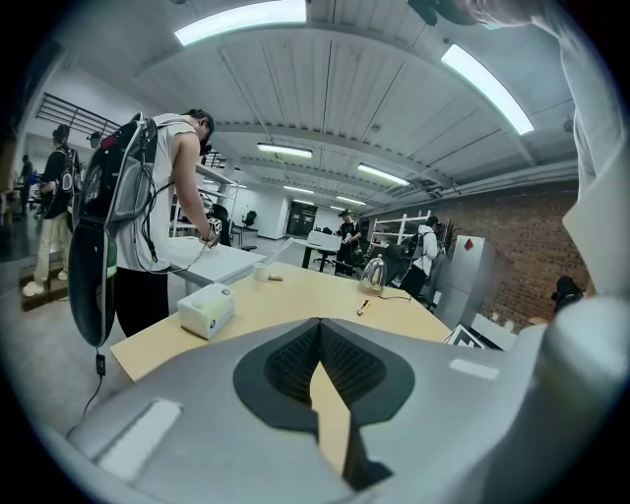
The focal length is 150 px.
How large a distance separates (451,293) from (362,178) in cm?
349.0

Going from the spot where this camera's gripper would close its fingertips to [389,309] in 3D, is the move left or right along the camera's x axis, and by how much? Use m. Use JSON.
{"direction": "right", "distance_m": 0.347}

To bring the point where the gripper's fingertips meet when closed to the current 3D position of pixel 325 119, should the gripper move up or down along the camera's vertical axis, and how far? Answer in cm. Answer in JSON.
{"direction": "up", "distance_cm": 215.9}

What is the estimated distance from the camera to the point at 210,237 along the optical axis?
29.81 inches

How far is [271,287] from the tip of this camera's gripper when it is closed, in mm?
587

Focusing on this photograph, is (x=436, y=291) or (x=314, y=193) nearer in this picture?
(x=436, y=291)

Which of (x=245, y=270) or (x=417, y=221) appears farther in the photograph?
(x=417, y=221)

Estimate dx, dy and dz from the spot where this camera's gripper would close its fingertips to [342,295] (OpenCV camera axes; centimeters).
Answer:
(12.1, 18.5, 61.4)

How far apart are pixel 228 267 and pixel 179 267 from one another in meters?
0.243

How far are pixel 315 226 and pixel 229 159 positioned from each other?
327.9 cm

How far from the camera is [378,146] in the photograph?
2346 millimetres

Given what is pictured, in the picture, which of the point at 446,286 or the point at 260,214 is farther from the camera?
the point at 260,214

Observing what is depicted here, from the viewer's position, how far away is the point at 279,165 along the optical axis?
154.80 inches

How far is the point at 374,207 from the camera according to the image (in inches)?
178.15

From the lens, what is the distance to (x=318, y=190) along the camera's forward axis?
4534 mm

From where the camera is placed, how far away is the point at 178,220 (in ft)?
7.972

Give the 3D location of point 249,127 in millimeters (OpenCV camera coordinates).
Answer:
(-1283, -2329, 2242)

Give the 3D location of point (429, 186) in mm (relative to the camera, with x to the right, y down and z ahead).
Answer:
(2692, -1480, 2888)

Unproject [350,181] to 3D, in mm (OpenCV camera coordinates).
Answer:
(995, -1941, 4029)

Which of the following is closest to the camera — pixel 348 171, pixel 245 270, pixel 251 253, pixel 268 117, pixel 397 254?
pixel 245 270

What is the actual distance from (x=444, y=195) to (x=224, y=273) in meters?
4.141

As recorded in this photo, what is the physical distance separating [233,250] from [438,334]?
1.310 m

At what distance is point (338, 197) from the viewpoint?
4.473 m

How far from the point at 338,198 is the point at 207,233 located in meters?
4.268

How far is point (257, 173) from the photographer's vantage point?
4.499m

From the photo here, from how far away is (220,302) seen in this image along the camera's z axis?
321 mm

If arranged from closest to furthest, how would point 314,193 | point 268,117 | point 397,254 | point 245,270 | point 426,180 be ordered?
point 245,270
point 397,254
point 268,117
point 426,180
point 314,193
